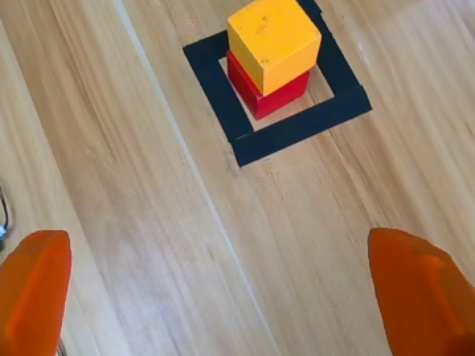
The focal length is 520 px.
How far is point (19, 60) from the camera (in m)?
0.396
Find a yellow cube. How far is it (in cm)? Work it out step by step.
Location: (274, 39)
Endpoints: (250, 4), (297, 75)
Apparent span = √((297 − 250)² + (75 − 4)²) = 85 px
Real span ≈ 5.1 cm
Distance from the camera = focal length × real span ÷ apparent span = 520 × 5.1 ÷ 85 = 31.2 cm
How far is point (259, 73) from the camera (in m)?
0.305
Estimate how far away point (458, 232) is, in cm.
34.4
